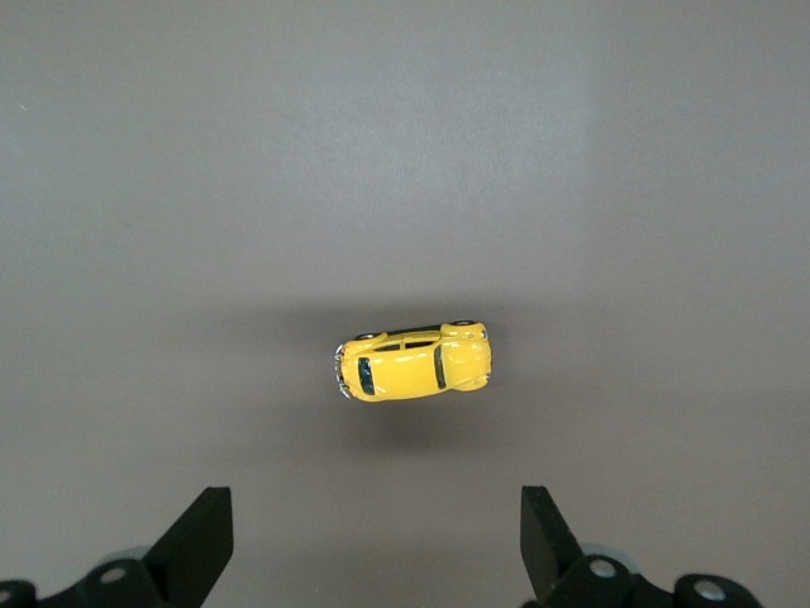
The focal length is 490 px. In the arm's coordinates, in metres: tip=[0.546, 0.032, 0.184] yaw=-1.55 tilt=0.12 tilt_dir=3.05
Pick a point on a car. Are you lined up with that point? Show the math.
Car: at (411, 361)
Spot straight below the gripper: (396, 353)
Error right in the picture ≈ 0.011 m
Error up in the picture ≈ -0.006 m
Picture right, in the arm's axes = (cos(yaw), sin(yaw)) = (cos(-1.55), sin(-1.55)) = (0.021, -1.000)
Picture up, in the arm's axes = (-sin(yaw), cos(yaw)) = (1.000, 0.021)
Move = error right · picture right + error up · picture up = 0.011 · (0.021, -1.000) + (-0.006) · (1.000, 0.021) = (-0.006, -0.011) m
Goal = tip + move = (0.546, 0.032) + (-0.006, -0.011) = (0.540, 0.021) m
Length of the move = √((-0.006)² + (-0.011)²) = 0.013 m
Lined up (within 0.02 m)? 0.013 < 0.02, so yes
